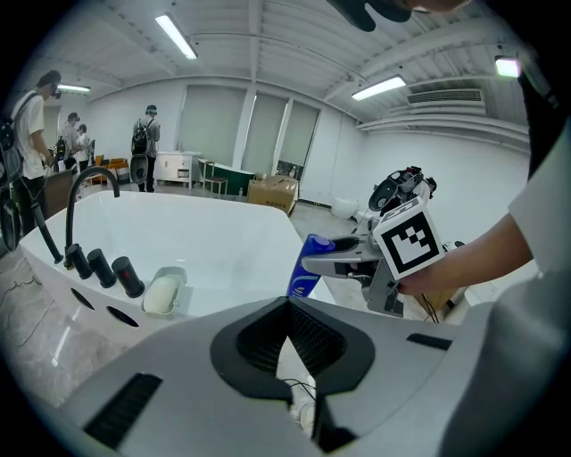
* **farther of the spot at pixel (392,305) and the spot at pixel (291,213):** The spot at pixel (291,213).
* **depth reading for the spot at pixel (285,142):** 3.2 m.
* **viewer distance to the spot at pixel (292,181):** 2.2 m.
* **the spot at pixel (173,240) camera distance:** 0.8 m.
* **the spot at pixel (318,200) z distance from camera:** 3.9 m.
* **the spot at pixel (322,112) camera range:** 2.7 m.
